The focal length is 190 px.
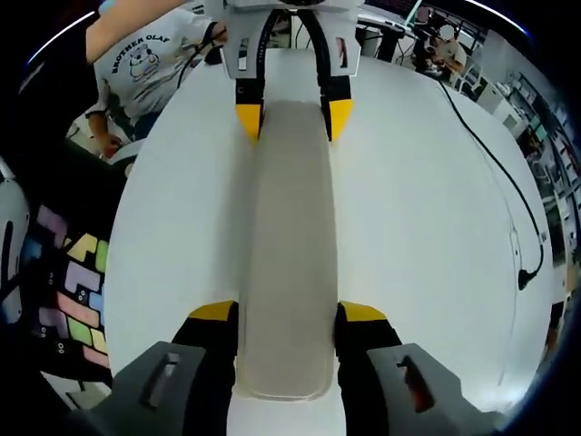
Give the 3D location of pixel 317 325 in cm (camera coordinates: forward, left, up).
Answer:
(8.5, -1.4, -5.5)

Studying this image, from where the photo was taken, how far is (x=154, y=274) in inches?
5.28

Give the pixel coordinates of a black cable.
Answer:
(518, 190)

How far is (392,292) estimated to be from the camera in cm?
13.1

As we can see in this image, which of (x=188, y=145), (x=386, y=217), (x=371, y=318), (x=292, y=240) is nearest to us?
(x=371, y=318)

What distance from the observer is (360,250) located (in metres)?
0.145

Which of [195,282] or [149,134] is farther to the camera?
[149,134]

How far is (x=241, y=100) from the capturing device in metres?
0.131

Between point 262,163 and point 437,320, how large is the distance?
203 millimetres

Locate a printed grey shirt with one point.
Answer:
(150, 59)

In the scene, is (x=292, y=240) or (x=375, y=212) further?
(x=375, y=212)

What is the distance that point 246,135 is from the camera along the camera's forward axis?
189 millimetres

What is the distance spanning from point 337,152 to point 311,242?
11.7 cm

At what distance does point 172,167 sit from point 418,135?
309mm

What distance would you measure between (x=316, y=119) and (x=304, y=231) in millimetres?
104

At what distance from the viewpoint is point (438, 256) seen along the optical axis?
0.462 feet

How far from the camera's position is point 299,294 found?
9.1 cm

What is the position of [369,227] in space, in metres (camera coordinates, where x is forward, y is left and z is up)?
(0.152, -0.068, -0.009)

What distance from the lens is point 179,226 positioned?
0.495ft
